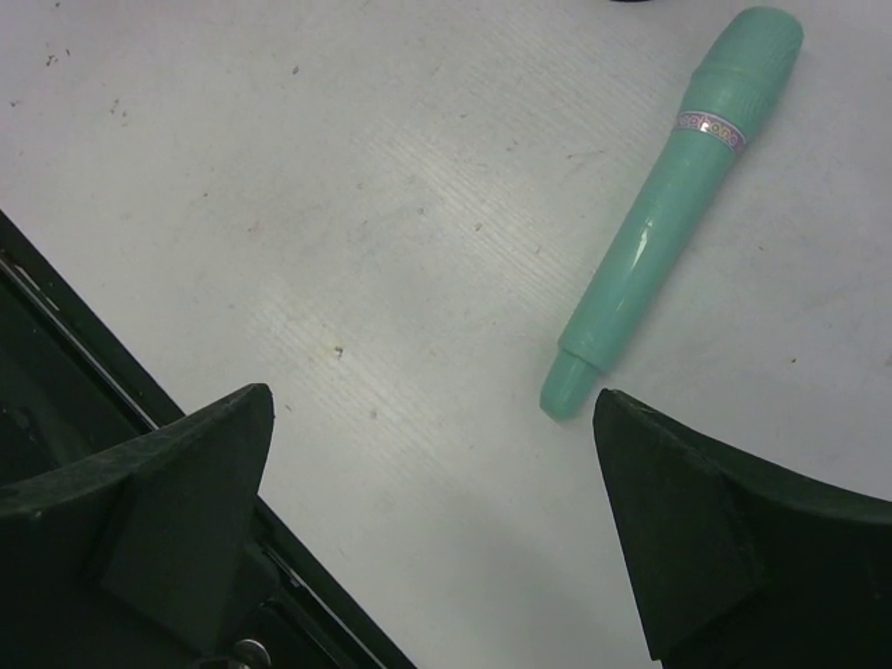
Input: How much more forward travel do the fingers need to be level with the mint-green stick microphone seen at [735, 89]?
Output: About 18.4 cm.
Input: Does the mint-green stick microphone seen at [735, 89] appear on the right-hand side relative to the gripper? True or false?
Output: True.
